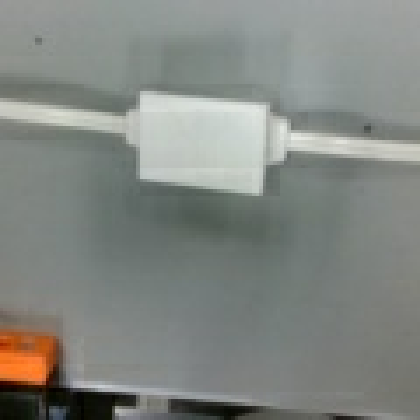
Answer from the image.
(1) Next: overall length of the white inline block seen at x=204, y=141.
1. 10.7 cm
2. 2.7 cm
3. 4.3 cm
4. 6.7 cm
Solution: 3.
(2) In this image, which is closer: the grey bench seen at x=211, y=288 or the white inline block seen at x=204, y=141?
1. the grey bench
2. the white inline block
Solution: 2.
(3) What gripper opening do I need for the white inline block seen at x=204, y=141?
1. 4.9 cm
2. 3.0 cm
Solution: 2.
